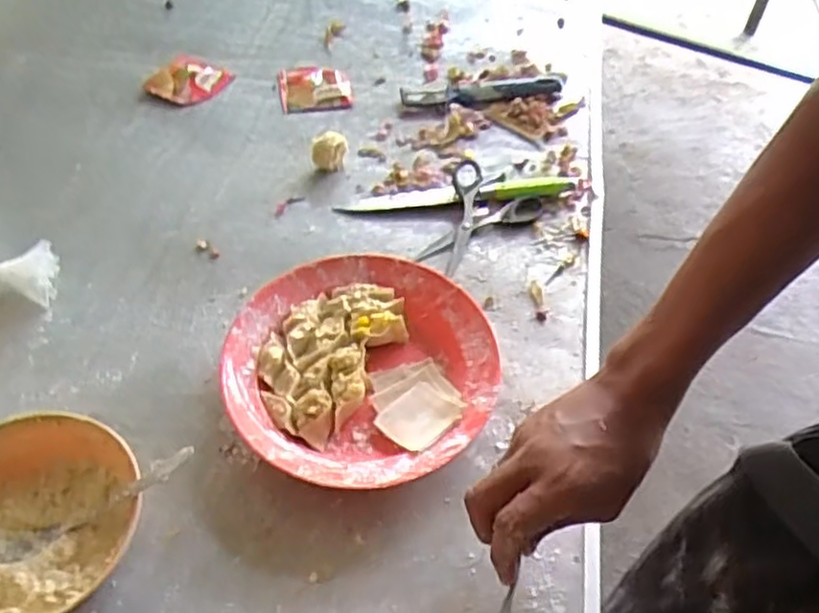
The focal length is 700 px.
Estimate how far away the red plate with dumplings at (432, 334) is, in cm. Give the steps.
Opposite edges: (218, 371), (500, 371)
Actual span ≈ 22.4 cm
Span in pixels = 500 - 218 = 282 px
Depth = focal length · actual span / span in pixels = 700 · 22.4 / 282 = 55.6 cm
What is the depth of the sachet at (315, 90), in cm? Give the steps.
Opposite edges: (278, 92), (351, 86)
Actual span ≈ 8.4 cm
Span in pixels = √((351 - 278)² + (92 - 86)²) = 73 px
Depth = focal length · actual span / span in pixels = 700 · 8.4 / 73 = 80.5 cm
